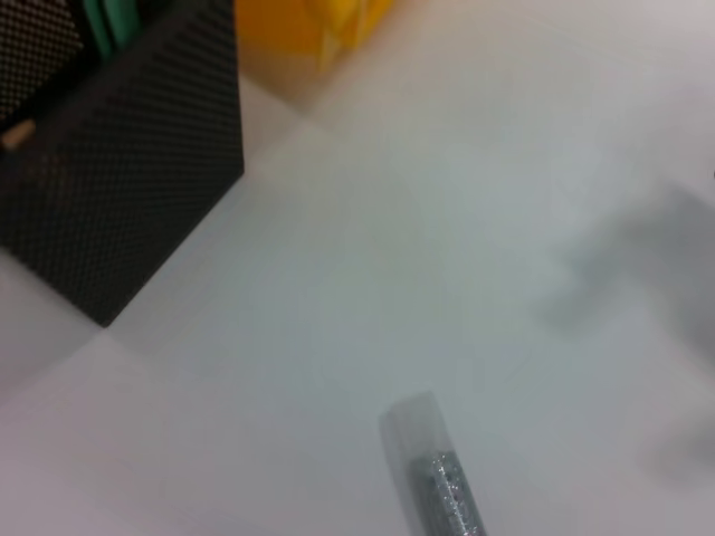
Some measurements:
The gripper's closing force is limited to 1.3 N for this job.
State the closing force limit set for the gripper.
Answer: The gripper's closing force is limited to 1.3 N.
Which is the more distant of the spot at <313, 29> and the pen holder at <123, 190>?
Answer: spot at <313, 29>
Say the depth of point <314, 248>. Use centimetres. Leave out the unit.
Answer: 23.7
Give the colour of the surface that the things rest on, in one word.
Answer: White
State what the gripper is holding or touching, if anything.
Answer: No gripper fingers are visible, and nothing can be seen being held or touched.
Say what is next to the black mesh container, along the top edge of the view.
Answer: a yellow-orange object
